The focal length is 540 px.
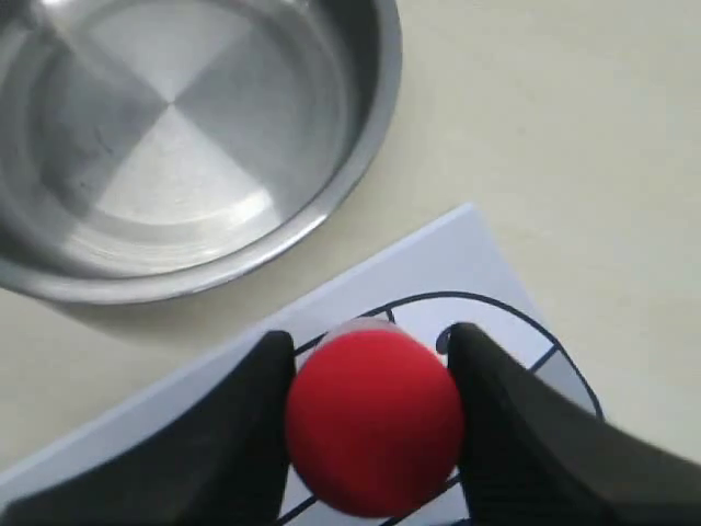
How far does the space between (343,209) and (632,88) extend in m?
0.144

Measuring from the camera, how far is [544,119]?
238 millimetres

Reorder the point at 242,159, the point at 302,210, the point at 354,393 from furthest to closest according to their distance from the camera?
the point at 242,159 → the point at 302,210 → the point at 354,393

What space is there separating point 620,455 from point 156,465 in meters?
0.056

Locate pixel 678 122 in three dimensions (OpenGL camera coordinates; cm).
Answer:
(14.6, 5.3, -24.2)

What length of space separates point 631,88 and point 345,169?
0.500ft

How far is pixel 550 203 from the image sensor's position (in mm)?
226

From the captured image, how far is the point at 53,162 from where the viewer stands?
0.214m

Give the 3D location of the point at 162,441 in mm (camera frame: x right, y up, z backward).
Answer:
(-25, -27, -74)

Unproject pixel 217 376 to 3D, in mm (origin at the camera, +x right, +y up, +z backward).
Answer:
(-49, -50, -199)

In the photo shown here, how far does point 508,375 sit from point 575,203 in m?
0.157

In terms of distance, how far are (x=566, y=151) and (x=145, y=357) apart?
0.190 m

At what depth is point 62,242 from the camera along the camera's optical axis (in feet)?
0.669

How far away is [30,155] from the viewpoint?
213 mm

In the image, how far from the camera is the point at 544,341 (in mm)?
209

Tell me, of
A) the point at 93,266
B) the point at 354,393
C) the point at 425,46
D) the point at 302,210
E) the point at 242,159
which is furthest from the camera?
the point at 425,46

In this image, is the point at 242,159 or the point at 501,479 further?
the point at 242,159

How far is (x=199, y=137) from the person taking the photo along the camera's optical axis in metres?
0.223

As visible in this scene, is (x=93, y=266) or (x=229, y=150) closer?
(x=93, y=266)

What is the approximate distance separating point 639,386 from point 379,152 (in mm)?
136

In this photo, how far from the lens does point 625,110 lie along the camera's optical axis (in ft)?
0.793

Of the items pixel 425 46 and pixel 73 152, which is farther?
pixel 425 46

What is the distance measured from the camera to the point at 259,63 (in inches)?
9.18
